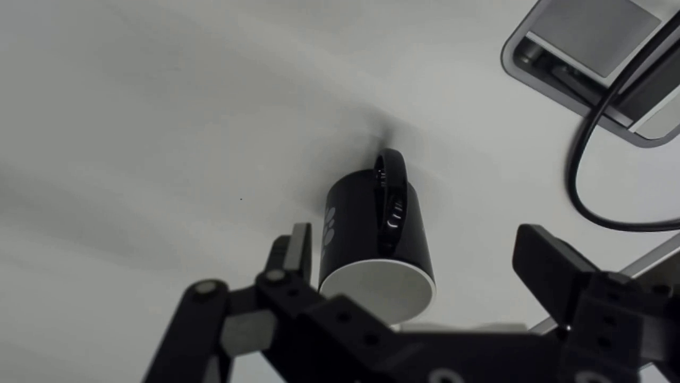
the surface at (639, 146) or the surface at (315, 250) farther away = the surface at (315, 250)
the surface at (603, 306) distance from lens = 3.8 inches
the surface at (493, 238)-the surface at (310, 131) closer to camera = the surface at (310, 131)
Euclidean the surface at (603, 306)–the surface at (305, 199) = 11.0 inches
